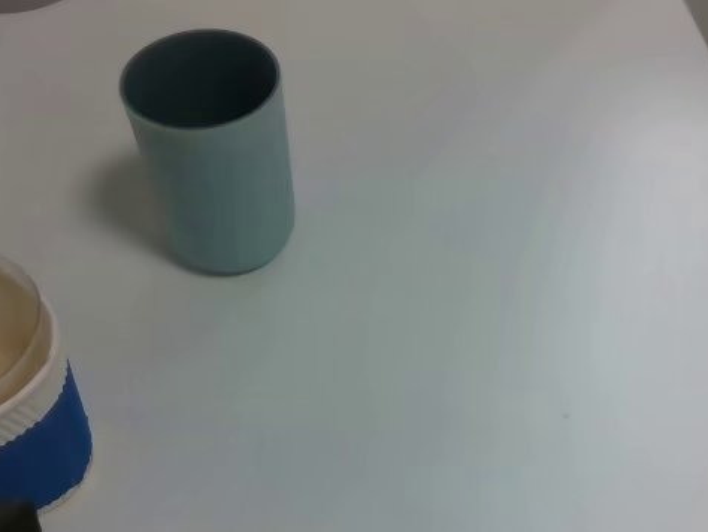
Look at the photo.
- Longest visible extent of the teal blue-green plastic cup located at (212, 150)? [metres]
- 0.113 m
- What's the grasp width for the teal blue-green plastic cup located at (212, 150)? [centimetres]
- 6.4 cm
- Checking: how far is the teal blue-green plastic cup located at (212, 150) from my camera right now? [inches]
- 14.9 in
